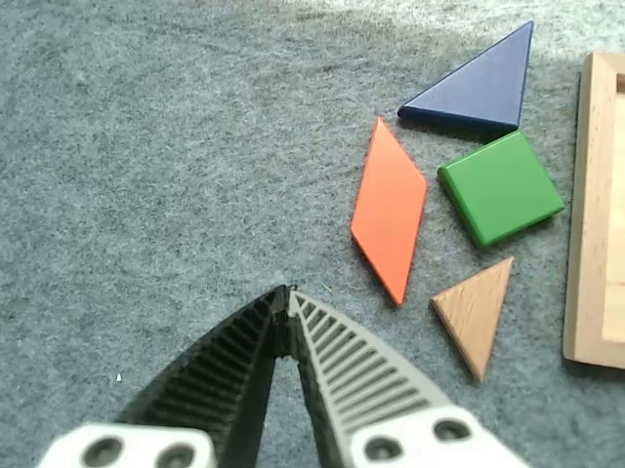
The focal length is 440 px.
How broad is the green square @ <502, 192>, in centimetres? About 3.6 centimetres
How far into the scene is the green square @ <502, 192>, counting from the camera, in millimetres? About 169 millimetres
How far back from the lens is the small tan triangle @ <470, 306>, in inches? About 6.5 inches
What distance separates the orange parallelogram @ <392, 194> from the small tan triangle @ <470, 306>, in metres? About 0.051 metres
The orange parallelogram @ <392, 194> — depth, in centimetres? About 17.1 centimetres
